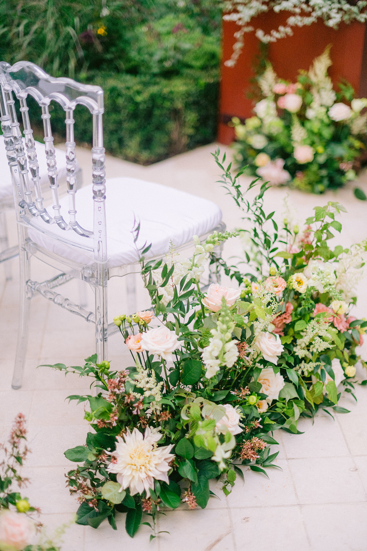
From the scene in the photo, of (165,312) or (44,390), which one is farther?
(44,390)

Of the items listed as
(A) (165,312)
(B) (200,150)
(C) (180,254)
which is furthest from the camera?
(B) (200,150)

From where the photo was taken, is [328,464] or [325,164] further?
[325,164]

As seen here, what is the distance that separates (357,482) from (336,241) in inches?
57.7

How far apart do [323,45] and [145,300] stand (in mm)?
2014

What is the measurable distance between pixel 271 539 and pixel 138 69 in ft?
12.0

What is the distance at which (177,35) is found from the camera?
4094mm

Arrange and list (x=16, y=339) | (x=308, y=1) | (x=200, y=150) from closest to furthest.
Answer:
1. (x=16, y=339)
2. (x=308, y=1)
3. (x=200, y=150)

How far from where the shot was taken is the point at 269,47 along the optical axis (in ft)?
11.0

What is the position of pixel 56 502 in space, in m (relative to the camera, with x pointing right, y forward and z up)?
(-0.33, 1.33, -0.59)

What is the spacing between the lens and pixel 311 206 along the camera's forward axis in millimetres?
3000

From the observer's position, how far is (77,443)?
59.6 inches

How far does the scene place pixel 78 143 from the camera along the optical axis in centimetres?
405

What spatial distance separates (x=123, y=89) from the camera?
11.6ft

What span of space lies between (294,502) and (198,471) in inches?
10.7

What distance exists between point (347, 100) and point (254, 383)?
2.25 metres

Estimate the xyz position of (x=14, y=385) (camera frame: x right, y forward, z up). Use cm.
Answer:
(-56, 171, -37)

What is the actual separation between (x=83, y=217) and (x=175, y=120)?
2.47 m

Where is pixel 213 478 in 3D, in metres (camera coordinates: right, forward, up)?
(0.08, 1.38, -0.55)

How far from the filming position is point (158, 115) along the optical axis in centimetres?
364

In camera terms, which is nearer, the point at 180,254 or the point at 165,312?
the point at 165,312

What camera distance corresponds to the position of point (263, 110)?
321cm

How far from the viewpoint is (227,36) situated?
3.52 meters
